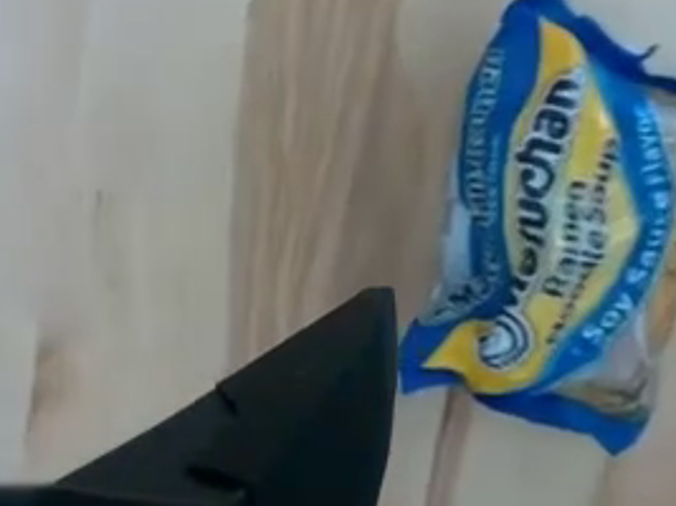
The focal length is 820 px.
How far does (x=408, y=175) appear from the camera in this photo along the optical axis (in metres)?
0.28

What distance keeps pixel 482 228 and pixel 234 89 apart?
0.287ft

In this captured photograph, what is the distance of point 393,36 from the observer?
0.27m

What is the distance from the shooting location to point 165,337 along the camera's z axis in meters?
0.27

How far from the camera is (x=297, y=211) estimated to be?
271 millimetres

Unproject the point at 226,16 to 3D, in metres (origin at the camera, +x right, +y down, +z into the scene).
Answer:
(-0.033, -0.072, 0.252)

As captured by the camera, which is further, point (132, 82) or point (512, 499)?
point (512, 499)

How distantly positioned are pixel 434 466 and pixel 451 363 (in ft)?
0.24

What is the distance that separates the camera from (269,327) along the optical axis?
277 millimetres

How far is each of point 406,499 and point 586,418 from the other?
0.07 metres

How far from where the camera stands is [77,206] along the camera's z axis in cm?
25.5

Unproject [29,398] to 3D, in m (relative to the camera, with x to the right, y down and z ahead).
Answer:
(-0.088, 0.042, 0.264)

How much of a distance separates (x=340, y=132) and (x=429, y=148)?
31 millimetres

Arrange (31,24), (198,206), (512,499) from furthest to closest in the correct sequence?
(512,499)
(198,206)
(31,24)

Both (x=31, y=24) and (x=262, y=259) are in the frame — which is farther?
(x=262, y=259)

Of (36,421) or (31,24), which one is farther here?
(36,421)

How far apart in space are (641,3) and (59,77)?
19.9cm

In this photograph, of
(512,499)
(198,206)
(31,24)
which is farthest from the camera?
(512,499)

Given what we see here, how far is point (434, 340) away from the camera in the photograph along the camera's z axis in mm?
251

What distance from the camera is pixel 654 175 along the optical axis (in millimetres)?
245

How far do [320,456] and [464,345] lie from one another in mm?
176

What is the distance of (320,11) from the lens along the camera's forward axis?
25.8 cm

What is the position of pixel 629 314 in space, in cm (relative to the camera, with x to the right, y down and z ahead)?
(9.4, 2.0, 25.6)
